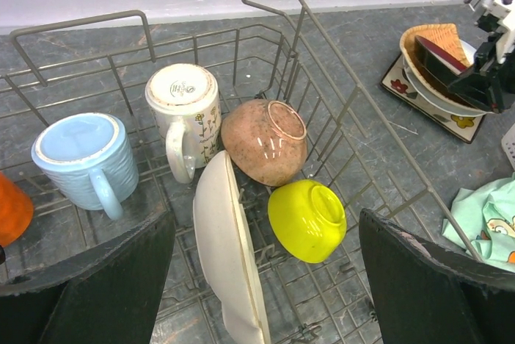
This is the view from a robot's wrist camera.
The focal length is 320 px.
Keeping the camera still, which direction would the light-blue mug at <86, 157> have to move to be centred left-to-right in the image? Answer left or right.

right

to bring the lime-green bowl at <306, 220> to the cream plate at <225, 249>, closer to camera or farther from camera?

closer

Would translating the lime-green bowl at <306, 220> in the image's +x direction increase its horizontal distance from the gripper?

yes

gripper close to the cream plate at <225, 249>: should it move right or left to line up?

left

Does a forward translation of 30 cm carry the gripper's fingertips past the point level with the light-blue mug at <86, 157>?

yes

right or left: the white patterned mug at <185, 103> position relative to gripper in the photo?

left

For the lime-green bowl at <306, 220> to reach the location of the tan bowl at <262, 140>, what distances along the camera's left/right, up/down and forward/back are needed? Roughly is fine.

5 cm to the left, then 10 cm up, then 2 cm forward

Answer up or down. In the frame, which way is the white patterned mug at <185, 103> from the lime-green bowl at <306, 220>?

up

